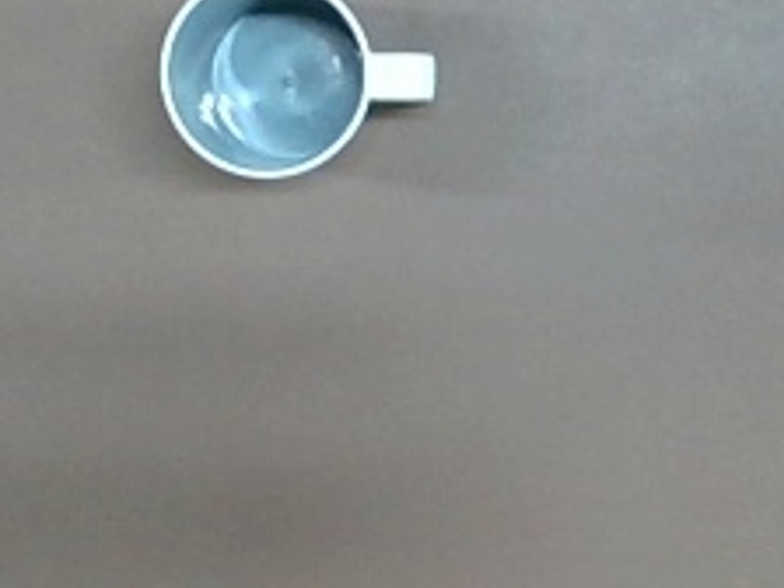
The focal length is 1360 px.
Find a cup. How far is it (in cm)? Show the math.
Location: (271, 71)
Opposite edges: (177, 14), (354, 134)
Size in the image = sqrt((354 - 177)^2 + (134 - 14)^2) = 214 px
True size ≈ 9.7 cm
Depth = focal length * true size / size in the image = 1360 * 9.7 / 214 = 61.6 cm
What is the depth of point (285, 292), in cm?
64.3
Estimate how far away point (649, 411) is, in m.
0.646
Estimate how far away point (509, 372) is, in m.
0.645
